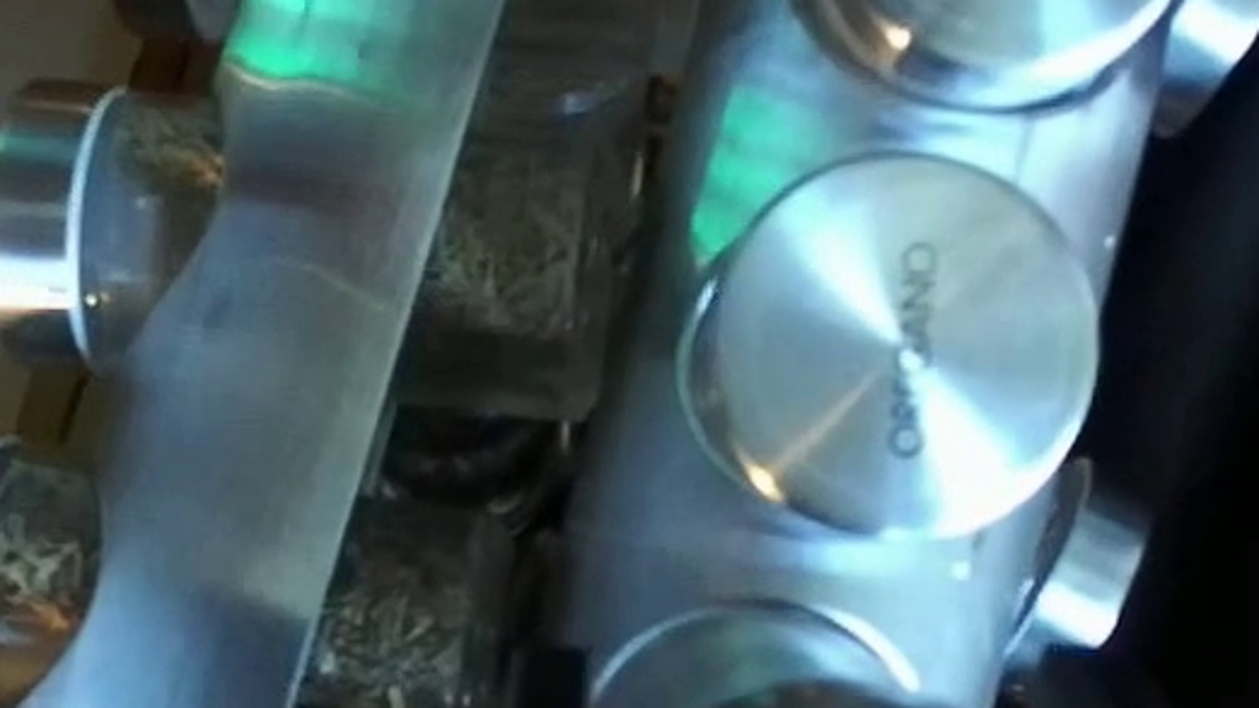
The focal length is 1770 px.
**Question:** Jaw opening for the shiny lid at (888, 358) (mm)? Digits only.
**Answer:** 41

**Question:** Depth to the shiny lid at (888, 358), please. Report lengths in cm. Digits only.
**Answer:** 19.0

